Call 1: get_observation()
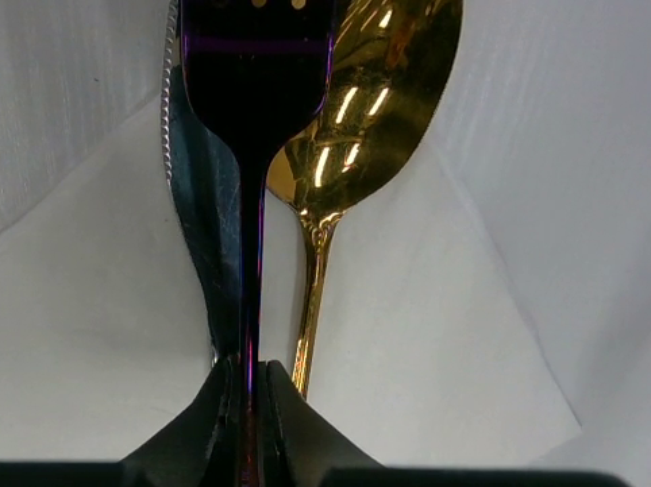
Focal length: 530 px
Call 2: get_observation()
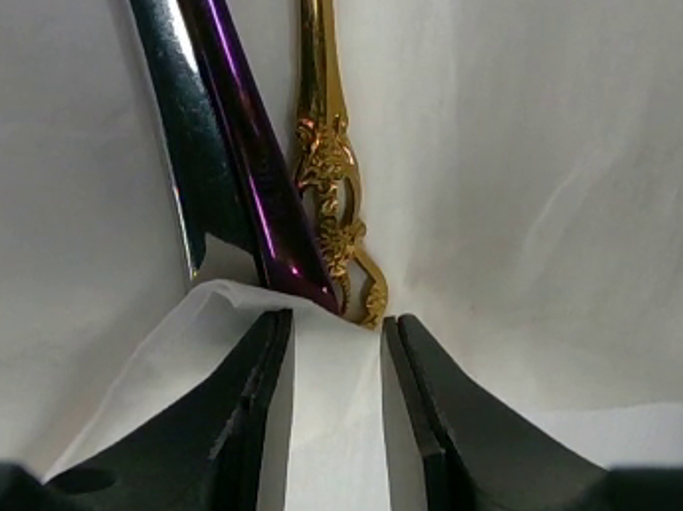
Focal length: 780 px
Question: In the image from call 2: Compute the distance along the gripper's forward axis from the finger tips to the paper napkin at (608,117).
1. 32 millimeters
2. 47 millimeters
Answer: 2

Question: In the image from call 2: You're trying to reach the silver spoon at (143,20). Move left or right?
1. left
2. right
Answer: 1

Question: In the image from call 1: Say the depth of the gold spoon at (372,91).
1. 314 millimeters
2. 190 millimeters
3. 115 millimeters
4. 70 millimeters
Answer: 3

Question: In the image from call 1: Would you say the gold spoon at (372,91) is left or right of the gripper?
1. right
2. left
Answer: 1

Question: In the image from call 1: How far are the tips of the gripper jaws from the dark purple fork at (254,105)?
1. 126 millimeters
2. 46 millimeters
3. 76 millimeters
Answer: 3

